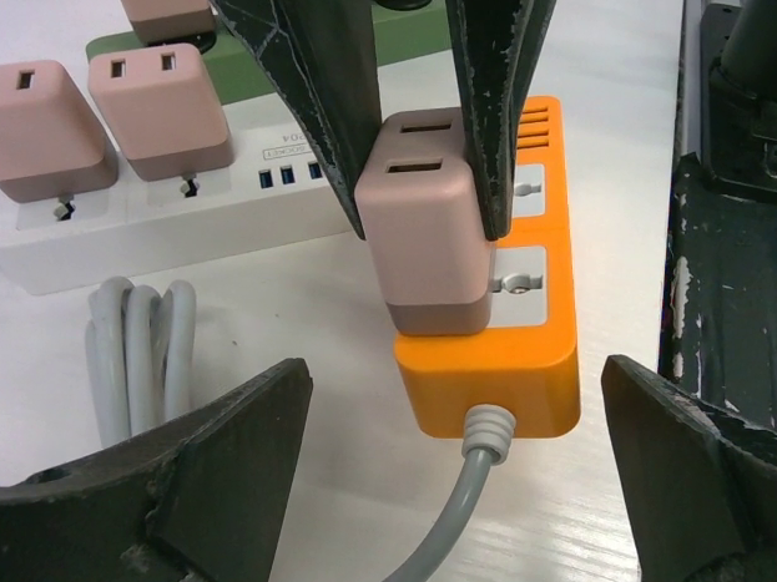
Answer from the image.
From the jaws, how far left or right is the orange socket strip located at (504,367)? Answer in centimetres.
Right by 1.2cm.

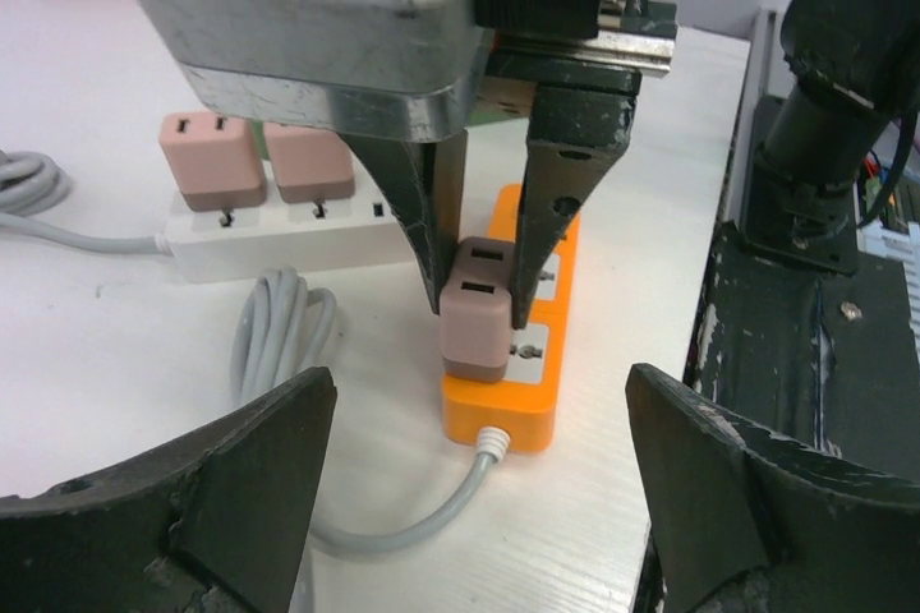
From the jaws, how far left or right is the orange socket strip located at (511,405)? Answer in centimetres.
Right by 1.2cm.

